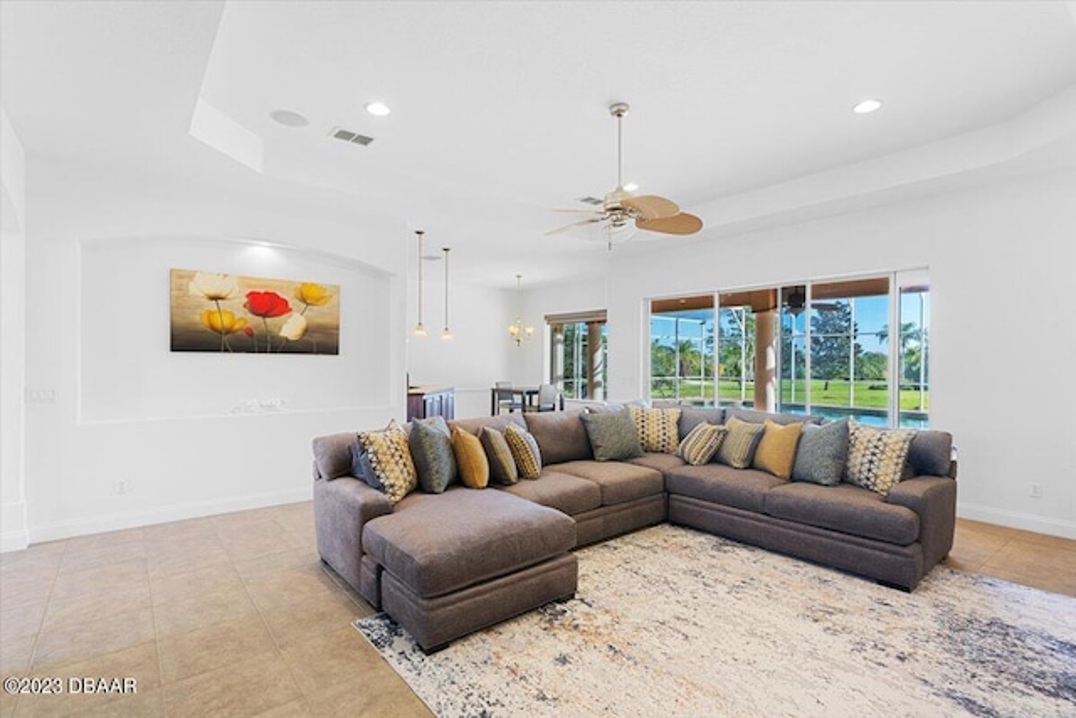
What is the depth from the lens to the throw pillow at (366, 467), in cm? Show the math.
Edge pixels: (359, 435), (380, 492)
Physical span across the view ~ 37.4 cm
Apparent span = sqrt((380 - 359)**2 + (492 - 435)**2) = 61 px
Focal length ~ 530 px
Distance = focal length * physical span / apparent span = 530 * 37.4 / 61 = 325.0 cm
